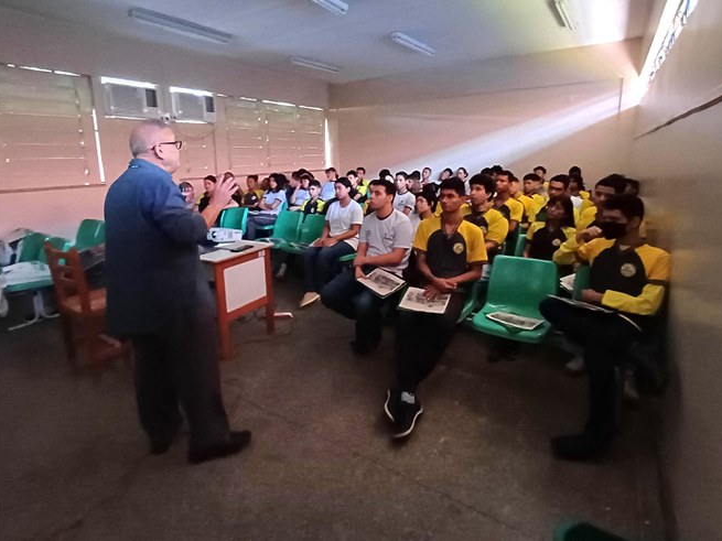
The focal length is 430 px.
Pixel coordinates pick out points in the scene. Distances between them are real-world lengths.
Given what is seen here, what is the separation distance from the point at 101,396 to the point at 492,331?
2.33 metres

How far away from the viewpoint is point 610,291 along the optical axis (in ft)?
6.77

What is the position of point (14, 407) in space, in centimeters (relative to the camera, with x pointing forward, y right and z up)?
(245, -198, -78)

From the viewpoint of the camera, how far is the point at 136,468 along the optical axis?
194 centimetres

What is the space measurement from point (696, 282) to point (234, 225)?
190 inches

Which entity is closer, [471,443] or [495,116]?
[471,443]

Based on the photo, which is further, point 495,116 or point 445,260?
point 495,116

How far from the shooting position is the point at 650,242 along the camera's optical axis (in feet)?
8.83

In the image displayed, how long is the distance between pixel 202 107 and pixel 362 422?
19.8ft

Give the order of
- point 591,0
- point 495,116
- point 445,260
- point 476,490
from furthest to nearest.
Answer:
1. point 495,116
2. point 591,0
3. point 445,260
4. point 476,490

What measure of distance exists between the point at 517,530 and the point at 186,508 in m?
1.29

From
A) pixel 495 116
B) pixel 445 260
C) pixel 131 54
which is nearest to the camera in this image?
pixel 445 260

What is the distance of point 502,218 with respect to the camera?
3.36 metres

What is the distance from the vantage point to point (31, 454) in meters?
2.04

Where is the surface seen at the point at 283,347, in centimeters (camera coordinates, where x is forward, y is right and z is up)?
(317, -57, -57)

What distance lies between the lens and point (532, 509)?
1.69m

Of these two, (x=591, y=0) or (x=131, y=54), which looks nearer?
(x=591, y=0)

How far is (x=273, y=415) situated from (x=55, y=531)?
3.28ft

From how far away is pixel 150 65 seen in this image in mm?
5914

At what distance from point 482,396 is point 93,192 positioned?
5.38 meters

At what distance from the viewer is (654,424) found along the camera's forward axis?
6.96 feet

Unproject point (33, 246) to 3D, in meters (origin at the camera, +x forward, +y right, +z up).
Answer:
(4.12, -3.15, 0.23)

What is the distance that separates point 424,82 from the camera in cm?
838
